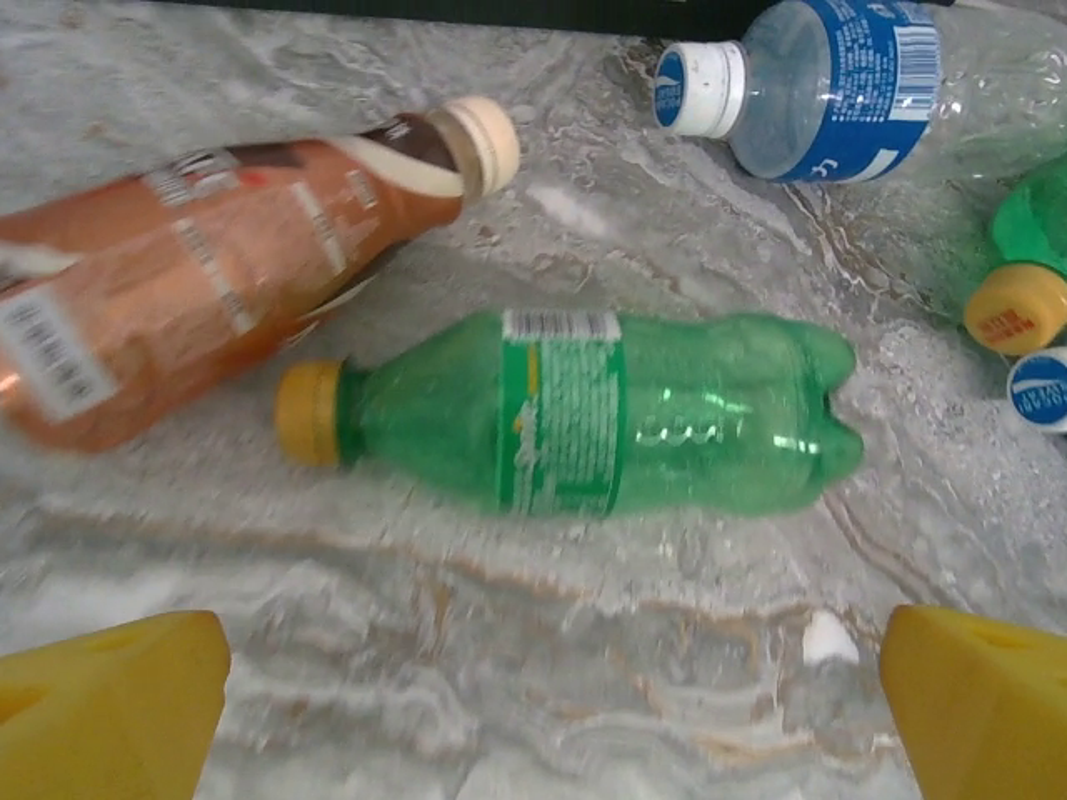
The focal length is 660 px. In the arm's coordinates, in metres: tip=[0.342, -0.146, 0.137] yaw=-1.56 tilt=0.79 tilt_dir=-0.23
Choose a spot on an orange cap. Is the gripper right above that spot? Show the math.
Orange cap: pixel (1017, 312)
Where the gripper would land: (463, 630)
Offset right in the picture ≈ 0.188 m
Offset up in the picture ≈ 0.106 m
Picture right, in the arm's axes = (cos(yaw), sin(yaw)) = (cos(-1.56), sin(-1.56)) = (0.011, -1.000)
Picture up, in the arm's axes = (-sin(yaw), cos(yaw)) = (1.000, 0.011)
Move = offset right × picture right + offset up × picture up = 0.188 × (0.011, -1.000) + 0.106 × (1.000, 0.011) = (0.108, -0.187) m
New position = tip + move = (0.342, -0.146) + (0.108, -0.187) = (0.450, -0.333) m
Distance to move = √(0.108² + (-0.187)²) = 0.216 m
Lined up (within 0.02 m)? 0.216 ≥ 0.02, so no
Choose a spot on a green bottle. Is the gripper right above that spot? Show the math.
Green bottle: pixel (524, 412)
Where the gripper would land: (463, 630)
Offset right in the picture ≈ 0.007 m
Offset up in the picture ≈ 0.052 m
Picture right, in the arm's axes = (cos(yaw), sin(yaw)) = (cos(-1.56), sin(-1.56)) = (0.011, -1.000)
Picture up, in the arm's axes = (-sin(yaw), cos(yaw)) = (1.000, 0.011)
Move = offset right × picture right + offset up × picture up = 0.007 × (0.011, -1.000) + 0.052 × (1.000, 0.011) = (0.052, -0.006) m
New position = tip + move = (0.342, -0.146) + (0.052, -0.006) = (0.394, -0.152) m
Distance to move = √(0.052² + (-0.006)²) = 0.052 m
Lined up (within 0.02 m)? 0.052 ≥ 0.02, so no
